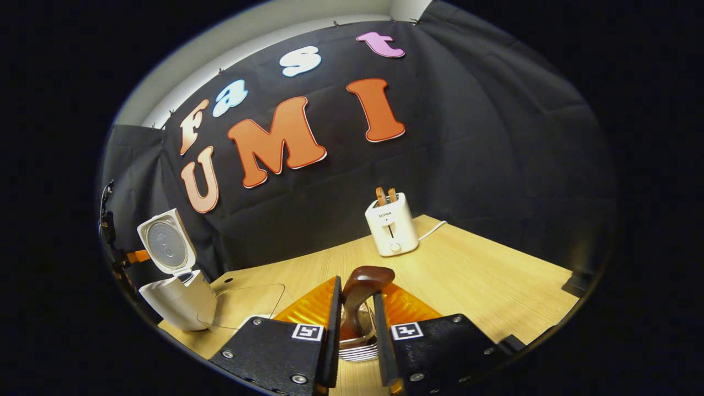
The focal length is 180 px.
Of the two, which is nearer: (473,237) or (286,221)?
(473,237)

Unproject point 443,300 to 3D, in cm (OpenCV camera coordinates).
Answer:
(18.2, 22.7, 27.8)

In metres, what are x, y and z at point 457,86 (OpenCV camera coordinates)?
(0.454, -0.578, 0.511)

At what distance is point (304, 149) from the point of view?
0.63m

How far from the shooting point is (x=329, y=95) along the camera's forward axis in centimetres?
58.7

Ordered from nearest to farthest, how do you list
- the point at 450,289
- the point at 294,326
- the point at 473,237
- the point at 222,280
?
1. the point at 294,326
2. the point at 450,289
3. the point at 473,237
4. the point at 222,280

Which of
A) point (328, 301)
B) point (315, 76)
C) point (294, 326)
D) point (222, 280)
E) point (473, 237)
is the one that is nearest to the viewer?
point (294, 326)

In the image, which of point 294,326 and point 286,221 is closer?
point 294,326

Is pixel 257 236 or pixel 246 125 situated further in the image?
pixel 257 236

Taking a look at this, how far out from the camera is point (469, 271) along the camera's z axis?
32.4cm

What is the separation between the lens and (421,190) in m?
0.73

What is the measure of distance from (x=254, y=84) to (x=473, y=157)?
108.2 cm

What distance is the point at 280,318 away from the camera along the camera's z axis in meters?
0.07

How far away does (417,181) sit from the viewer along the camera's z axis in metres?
0.72

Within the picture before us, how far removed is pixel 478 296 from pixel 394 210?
0.34 m

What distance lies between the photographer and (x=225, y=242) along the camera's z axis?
2.401ft

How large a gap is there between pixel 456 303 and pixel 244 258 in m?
0.94

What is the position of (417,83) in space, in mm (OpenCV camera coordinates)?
(278, -594, 575)

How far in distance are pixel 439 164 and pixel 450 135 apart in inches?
6.11

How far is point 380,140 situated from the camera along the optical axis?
2.140 ft

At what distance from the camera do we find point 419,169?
0.70m

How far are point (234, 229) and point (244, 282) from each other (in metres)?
0.30

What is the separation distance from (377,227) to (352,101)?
55.5 cm
